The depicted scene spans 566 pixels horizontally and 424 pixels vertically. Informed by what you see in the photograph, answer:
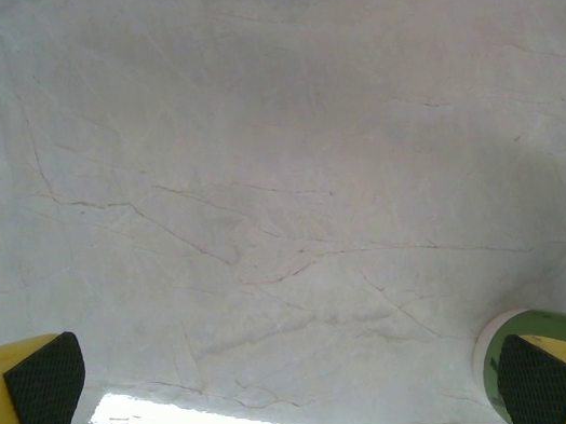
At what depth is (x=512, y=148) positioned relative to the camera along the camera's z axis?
24.5 cm

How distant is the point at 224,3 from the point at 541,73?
0.623 feet

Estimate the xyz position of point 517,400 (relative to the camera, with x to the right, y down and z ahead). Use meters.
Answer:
(0.049, 0.040, 0.089)

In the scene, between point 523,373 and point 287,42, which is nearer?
point 523,373

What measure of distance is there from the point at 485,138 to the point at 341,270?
0.114 m

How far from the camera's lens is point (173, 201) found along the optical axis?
21.8 centimetres

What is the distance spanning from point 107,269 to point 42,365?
13.9cm

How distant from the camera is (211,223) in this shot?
221mm

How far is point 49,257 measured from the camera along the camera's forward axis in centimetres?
21.0

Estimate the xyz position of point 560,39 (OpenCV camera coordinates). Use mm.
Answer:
(168, -105, 249)

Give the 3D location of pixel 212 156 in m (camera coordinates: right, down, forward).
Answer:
(-0.037, -0.029, 0.221)

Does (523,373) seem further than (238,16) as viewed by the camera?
No

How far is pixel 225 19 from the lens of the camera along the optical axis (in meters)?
0.221

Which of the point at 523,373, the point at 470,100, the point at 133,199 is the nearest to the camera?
the point at 523,373

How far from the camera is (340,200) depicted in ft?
0.756

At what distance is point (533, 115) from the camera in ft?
0.808

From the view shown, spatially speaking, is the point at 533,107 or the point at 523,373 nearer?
the point at 523,373

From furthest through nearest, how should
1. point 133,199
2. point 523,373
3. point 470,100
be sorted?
point 470,100 > point 133,199 > point 523,373

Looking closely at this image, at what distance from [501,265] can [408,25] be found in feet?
0.486

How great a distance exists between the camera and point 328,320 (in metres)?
0.230

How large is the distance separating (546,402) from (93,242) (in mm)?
198

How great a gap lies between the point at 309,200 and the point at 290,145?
31 mm

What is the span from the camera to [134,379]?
0.708ft
